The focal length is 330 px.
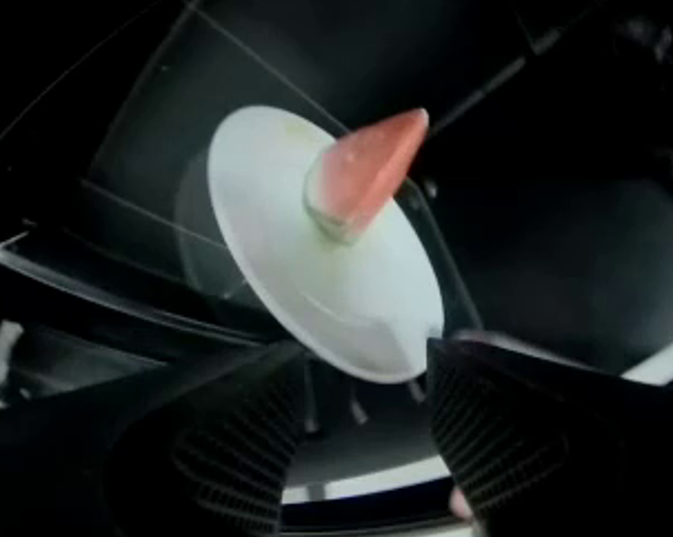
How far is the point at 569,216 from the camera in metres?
0.24

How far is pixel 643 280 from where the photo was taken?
0.614ft

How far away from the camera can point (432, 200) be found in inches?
14.04

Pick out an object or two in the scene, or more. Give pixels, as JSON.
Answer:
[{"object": "red watermelon wedge", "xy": [367, 167]}, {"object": "white plate", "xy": [309, 247]}, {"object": "glass shelf", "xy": [109, 169]}]

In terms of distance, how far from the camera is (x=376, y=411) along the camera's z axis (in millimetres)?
318

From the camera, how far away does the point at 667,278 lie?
17.4 cm

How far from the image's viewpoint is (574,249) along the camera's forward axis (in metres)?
0.23
